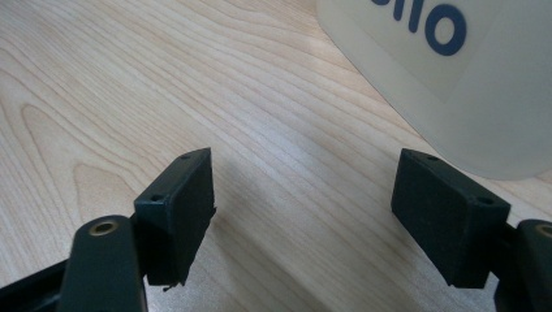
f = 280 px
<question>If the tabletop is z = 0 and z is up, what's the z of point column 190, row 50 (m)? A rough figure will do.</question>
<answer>Its height is 0.00m.</answer>
